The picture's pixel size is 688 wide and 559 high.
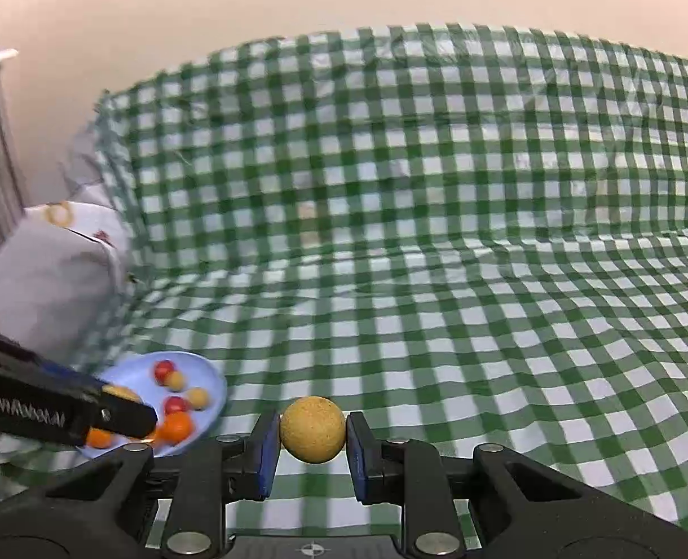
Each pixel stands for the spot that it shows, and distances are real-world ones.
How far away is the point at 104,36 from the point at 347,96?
0.648 metres

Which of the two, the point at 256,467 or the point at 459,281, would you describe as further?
the point at 459,281

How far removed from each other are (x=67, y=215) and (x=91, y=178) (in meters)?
0.088

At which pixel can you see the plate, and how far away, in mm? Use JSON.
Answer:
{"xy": [205, 378], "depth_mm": 479}

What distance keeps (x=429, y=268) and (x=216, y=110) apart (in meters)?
0.482

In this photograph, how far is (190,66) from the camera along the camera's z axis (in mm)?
720

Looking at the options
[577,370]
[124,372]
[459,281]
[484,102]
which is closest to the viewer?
[577,370]

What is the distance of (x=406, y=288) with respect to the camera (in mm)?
642

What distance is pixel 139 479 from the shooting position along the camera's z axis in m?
0.071

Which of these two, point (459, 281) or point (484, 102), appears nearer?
point (459, 281)

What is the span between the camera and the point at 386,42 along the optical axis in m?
0.695

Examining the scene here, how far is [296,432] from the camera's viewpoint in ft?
0.414

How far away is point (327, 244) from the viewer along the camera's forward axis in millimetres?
789

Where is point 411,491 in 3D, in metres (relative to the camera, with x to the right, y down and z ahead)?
(0.013, 0.040, 0.072)

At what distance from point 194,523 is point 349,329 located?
1.678 feet

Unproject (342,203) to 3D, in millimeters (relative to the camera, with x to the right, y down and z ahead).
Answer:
(-2, -138, 766)

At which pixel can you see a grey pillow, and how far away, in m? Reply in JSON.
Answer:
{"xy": [53, 277], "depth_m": 0.532}

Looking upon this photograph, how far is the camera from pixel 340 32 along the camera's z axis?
2.308 ft

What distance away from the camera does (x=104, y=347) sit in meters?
0.547
